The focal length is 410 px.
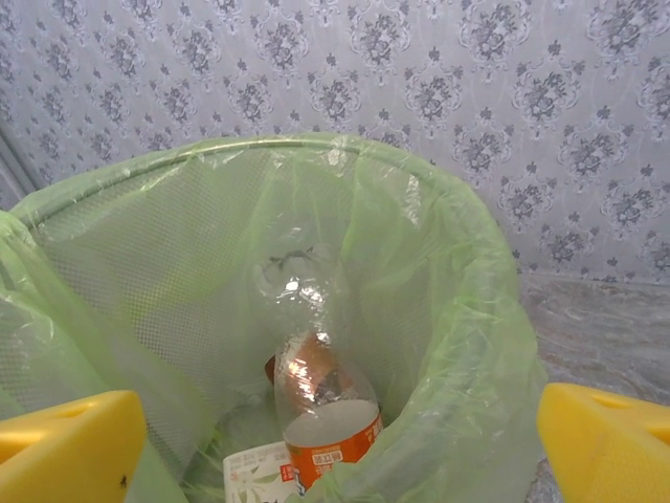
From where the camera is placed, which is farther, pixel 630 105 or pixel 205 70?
pixel 205 70

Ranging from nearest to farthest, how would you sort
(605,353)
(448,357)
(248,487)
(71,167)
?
(448,357) < (248,487) < (605,353) < (71,167)

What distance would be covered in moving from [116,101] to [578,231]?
0.657 m

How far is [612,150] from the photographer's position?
0.440 m

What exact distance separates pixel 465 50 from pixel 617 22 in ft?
0.438

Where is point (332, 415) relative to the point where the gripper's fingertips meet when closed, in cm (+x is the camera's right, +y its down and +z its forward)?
(-0.4, 9.1, 22.2)

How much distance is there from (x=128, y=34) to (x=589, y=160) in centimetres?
58.2

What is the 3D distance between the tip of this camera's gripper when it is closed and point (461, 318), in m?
0.063

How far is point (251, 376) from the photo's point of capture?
1.275ft

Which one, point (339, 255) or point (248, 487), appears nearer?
point (339, 255)

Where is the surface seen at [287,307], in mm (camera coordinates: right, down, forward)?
(-36, 41, 303)

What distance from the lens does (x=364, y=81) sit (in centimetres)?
47.1

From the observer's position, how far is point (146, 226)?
0.936 ft

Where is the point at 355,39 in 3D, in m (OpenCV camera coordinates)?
(0.021, -0.233, 0.446)

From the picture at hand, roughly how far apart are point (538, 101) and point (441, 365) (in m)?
0.404

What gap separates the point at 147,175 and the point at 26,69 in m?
0.512

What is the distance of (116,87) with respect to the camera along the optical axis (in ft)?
1.886

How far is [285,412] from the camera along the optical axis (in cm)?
34.6

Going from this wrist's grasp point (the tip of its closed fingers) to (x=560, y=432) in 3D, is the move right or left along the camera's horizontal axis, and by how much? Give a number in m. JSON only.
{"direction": "right", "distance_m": 0.046}

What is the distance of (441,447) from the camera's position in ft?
0.349

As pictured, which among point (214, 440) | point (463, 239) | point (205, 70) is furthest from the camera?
point (205, 70)

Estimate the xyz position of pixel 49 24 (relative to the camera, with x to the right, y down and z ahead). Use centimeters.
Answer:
(-38.4, -30.4, 54.3)

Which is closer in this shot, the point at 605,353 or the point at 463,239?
the point at 463,239

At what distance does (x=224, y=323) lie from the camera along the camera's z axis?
345mm

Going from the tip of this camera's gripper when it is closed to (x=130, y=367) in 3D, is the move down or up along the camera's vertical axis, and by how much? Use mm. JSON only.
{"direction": "down", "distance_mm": 46}

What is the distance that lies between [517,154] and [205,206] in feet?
1.181

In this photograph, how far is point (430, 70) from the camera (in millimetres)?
443
